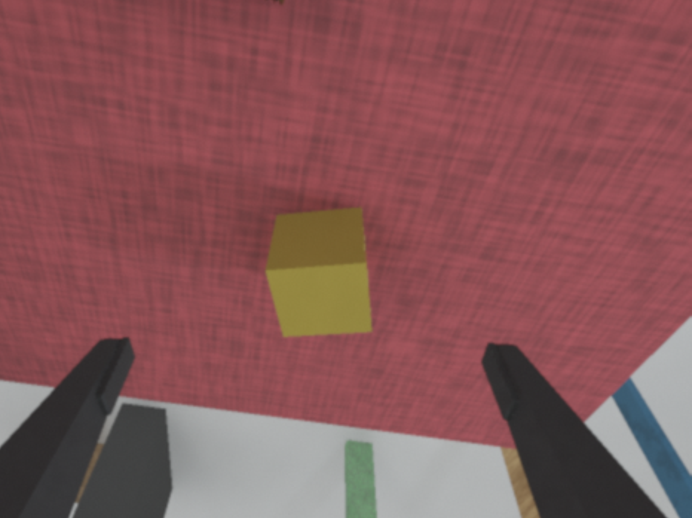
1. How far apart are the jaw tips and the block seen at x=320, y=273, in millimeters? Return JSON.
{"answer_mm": 81}
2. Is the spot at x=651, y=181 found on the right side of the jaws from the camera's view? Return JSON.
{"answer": true}
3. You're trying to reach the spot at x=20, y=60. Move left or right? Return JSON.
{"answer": "left"}
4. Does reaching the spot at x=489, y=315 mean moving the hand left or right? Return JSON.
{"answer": "right"}
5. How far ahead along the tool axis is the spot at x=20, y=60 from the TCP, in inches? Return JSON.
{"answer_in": 4.9}
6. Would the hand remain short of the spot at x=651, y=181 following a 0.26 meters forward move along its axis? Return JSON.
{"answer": false}
